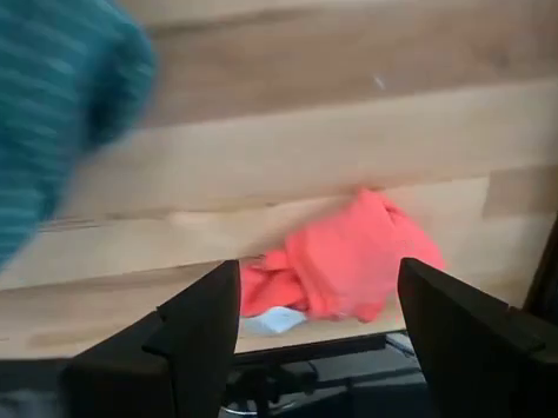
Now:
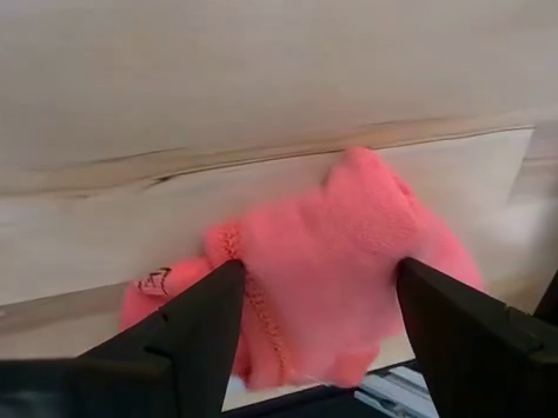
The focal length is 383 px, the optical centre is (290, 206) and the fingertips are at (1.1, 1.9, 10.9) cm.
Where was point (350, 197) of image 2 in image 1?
[360, 219]
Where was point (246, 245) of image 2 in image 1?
[306, 243]
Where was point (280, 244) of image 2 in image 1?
[323, 244]
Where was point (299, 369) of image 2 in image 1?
[335, 309]
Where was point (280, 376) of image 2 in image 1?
[325, 312]
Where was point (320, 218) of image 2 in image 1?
[347, 227]
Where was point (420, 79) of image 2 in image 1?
[405, 153]
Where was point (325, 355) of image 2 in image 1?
[350, 303]
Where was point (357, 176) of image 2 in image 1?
[363, 206]
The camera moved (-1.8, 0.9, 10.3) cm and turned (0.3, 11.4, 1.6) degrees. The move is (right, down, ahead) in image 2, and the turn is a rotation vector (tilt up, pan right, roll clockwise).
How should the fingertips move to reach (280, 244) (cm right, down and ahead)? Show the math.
Match in image 1: (323, 244)
Lens distortion: small, but the point shifts too little to triangulate reliably
Estimated depth ≈ 11.2 cm
Right of the camera = (x - centre x) * depth / focal length = (280 - 290) * 11.2 / 383 = -0.3 cm
Down from the camera = (y - centre y) * depth / focal length = (244 - 206) * 11.2 / 383 = 1.1 cm
Offset = (right, down, depth) - fingertips = (-0.3, 1.1, 11.2) - (1.1, 1.9, 10.9) = (-1.4, -0.8, 0.3) cm
Between the fingers? maybe
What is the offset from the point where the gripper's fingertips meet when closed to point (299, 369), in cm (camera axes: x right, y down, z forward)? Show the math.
Match in image 1: (335, 309)
Lens distortion: small
Without the rotation = (335, 309) rotated by (-0.3, -11.4, -1.6) degrees = (261, 310)
Parallax in y = 310 - 369 = -59 px
Pixels from centre = 310 - 206 = 104 px
Depth = (focal length * move down - pixels from centre * move ahead) / parallax = (383 * 0.9 - 104 * 10.3) / (-59) = (344.7 - 1071.2) / (-59) = -726.5 / (-59) = 12.3 cm
Right of the camera = (x - centre x) * depth / focal length = (299 - 290) * 12.3 / 383 = 0.3 cm
Down from the camera = (y - centre y) * depth / focal length = (369 - 206) * 12.3 / 383 = 5.2 cm
Offset = (right, down, depth) - fingertips = (0.3, 5.2, 12.3) - (1.1, 1.9, 10.9) = (-0.8, 3.3, 1.4) cm
Between the fingers? no
